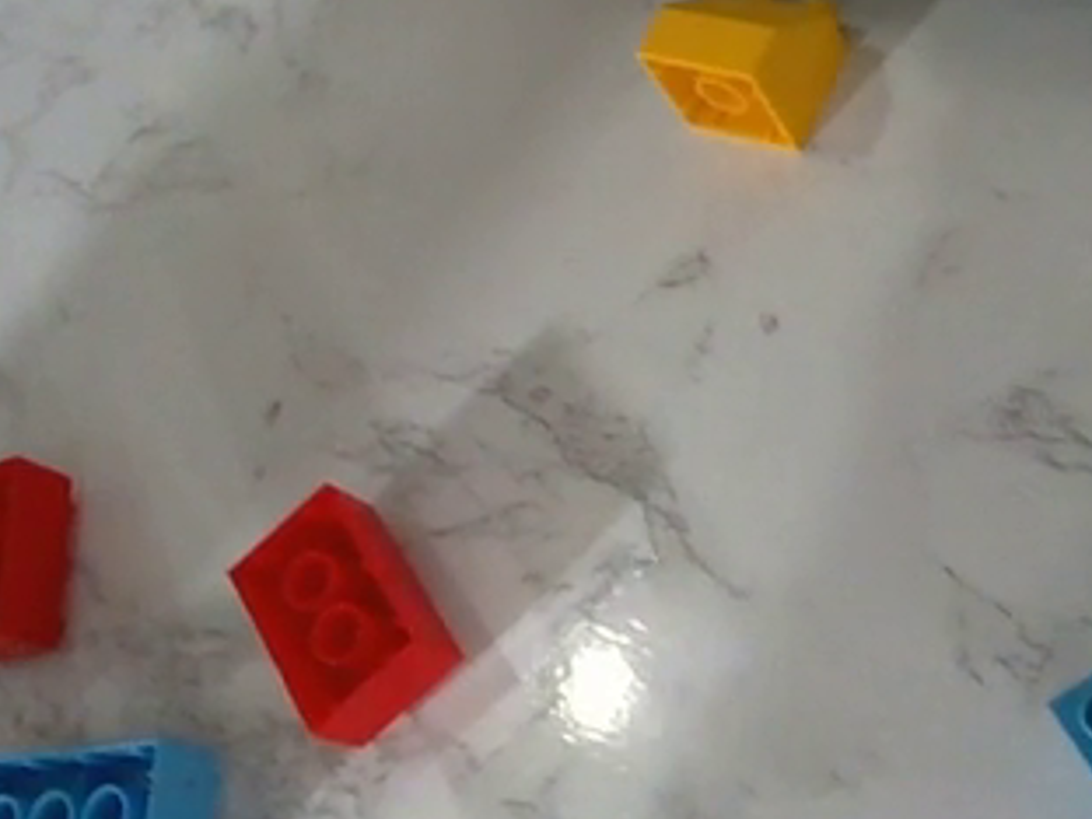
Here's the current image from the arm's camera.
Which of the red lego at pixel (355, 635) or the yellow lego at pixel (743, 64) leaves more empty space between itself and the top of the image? The red lego.
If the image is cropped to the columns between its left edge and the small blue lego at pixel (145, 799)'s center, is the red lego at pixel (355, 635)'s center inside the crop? No.
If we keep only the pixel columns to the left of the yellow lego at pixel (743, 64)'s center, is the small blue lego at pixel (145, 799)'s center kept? Yes.
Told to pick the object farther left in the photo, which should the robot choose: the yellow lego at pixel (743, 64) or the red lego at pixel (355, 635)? The red lego.
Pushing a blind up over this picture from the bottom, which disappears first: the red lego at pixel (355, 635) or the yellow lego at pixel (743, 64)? The red lego.
